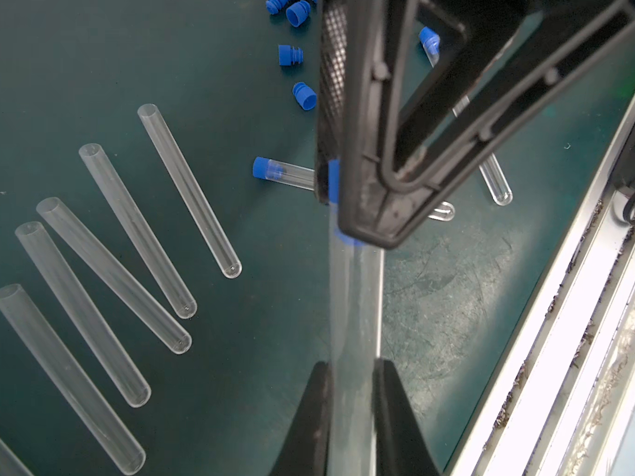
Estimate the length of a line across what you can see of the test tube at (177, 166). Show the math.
Real size ~ 15.7 cm
Edges: (144, 105), (236, 276)
Size in pixels = sqrt((236 - 144)**2 + (276 - 105)**2) = 194 px
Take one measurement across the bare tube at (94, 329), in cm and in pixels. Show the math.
Real size ~ 15.5 cm
Edges: (24, 223), (144, 403)
Size in pixels = sqrt((144 - 24)**2 + (403 - 223)**2) = 216 px
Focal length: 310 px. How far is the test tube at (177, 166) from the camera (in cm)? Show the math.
Distance from the camera = focal length * real size / size in pixels = 310 * 15.7 / 194 = 25.1 cm
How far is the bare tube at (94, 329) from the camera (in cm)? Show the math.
Distance from the camera = focal length * real size / size in pixels = 310 * 15.5 / 216 = 22.2 cm
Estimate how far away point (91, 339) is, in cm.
21.5
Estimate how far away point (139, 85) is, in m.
0.262
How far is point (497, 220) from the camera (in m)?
0.248
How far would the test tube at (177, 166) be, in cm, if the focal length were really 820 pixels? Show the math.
Distance from the camera = focal length * real size / size in pixels = 820 * 15.7 / 194 = 66.4 cm
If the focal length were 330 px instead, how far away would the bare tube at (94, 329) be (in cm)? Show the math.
Distance from the camera = focal length * real size / size in pixels = 330 * 15.5 / 216 = 23.7 cm
